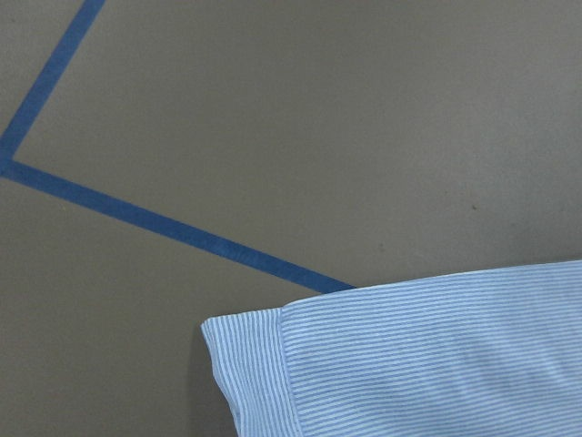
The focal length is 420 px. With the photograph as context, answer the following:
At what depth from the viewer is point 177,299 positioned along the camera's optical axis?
0.695 feet

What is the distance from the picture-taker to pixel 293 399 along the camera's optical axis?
8.05 inches

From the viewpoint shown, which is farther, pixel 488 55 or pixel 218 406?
pixel 488 55

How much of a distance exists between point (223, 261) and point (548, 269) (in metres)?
0.201

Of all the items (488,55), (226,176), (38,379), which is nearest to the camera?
(38,379)

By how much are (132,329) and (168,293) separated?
0.076 feet

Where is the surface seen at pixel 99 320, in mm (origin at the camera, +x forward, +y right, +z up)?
(201, -91, -48)

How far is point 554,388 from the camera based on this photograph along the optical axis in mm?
243

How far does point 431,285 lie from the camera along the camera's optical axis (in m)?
0.242

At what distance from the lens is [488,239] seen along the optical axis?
0.857 ft

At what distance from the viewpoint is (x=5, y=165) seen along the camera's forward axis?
0.209 meters

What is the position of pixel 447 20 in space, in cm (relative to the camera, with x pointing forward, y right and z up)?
(29.8, 11.0, 14.1)

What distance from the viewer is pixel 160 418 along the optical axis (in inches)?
7.75

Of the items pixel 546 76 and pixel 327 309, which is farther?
pixel 546 76

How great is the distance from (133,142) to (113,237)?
0.052 metres

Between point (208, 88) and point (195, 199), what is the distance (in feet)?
0.221

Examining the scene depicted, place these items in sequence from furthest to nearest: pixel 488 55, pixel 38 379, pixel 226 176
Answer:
pixel 488 55 → pixel 226 176 → pixel 38 379

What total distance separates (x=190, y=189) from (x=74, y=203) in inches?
2.26

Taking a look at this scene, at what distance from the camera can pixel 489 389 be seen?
0.767 ft

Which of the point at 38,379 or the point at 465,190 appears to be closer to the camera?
the point at 38,379

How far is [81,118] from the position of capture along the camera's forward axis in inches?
8.78

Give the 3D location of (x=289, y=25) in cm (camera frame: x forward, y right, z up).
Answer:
(26.7, -0.1, 12.4)

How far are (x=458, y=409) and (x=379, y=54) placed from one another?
0.715ft
